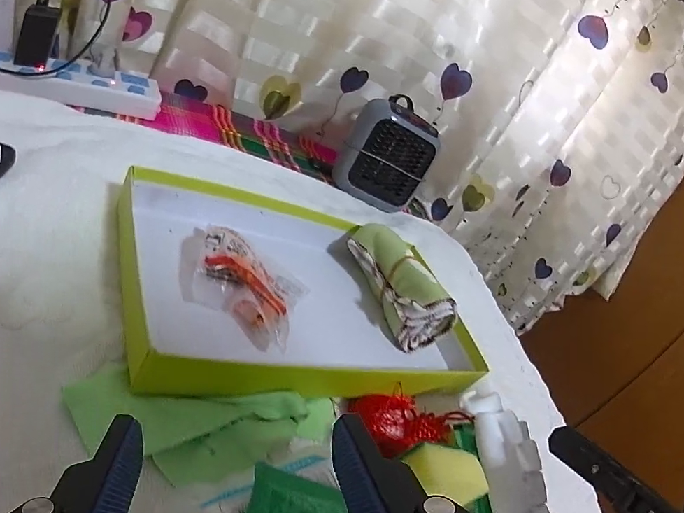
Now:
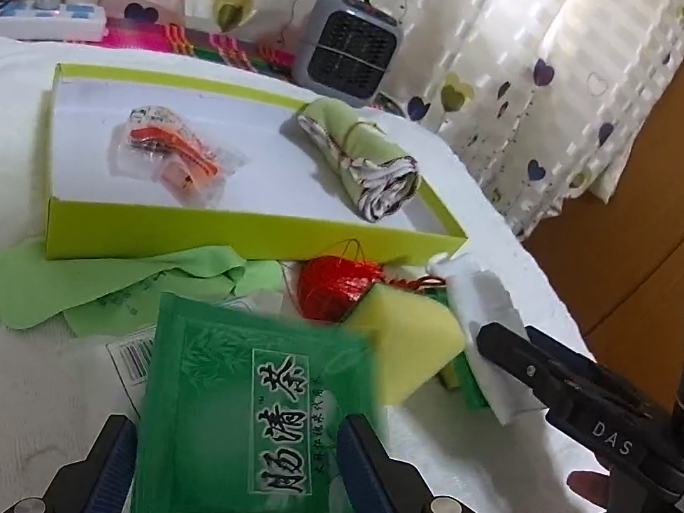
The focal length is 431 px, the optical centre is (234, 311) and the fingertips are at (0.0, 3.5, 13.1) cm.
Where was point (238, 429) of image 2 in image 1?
out of view
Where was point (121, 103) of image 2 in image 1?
[187, 212]
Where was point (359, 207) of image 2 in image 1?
[398, 339]
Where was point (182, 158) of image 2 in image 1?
[253, 294]
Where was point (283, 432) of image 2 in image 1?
out of view
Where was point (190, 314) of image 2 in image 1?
[276, 482]
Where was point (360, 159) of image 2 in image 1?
[407, 299]
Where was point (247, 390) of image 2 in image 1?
out of view
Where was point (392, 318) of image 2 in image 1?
[437, 477]
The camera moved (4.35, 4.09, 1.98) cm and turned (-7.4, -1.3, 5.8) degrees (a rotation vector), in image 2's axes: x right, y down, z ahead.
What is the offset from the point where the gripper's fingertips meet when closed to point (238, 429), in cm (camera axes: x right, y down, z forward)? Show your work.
Match in image 1: out of view, so can't triangulate
Depth by eye ≈ 11.8 cm
Right of the camera = (x - centre x) · depth / focal length = (238 - 234) · 11.8 / 431 = 0.1 cm
Down from the camera = (y - centre y) · depth / focal length = (429 - 311) · 11.8 / 431 = 3.2 cm
From the fingertips = (right, down, depth) - fingertips = (0.1, 3.2, 11.8) - (0.0, 3.5, 13.1) = (0.1, -0.3, -1.3) cm
Between the fingers? yes
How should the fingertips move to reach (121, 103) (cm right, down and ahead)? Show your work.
Match in image 1: (187, 212)
Lens distortion: too large to triangulate
Depth by eye ≈ 27.0 cm
Right of the camera ≈ -8.0 cm
Down from the camera ≈ -14.6 cm
From the fingertips = (right, down, depth) - fingertips = (-8.0, -14.6, 27.0) - (0.0, 3.5, 13.1) = (-8.0, -18.1, 13.9) cm
Between the fingers? no
